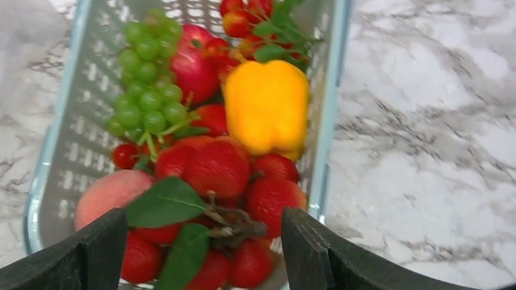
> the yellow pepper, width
6.6 cm wide.
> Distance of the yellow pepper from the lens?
Close to 28.2 cm.
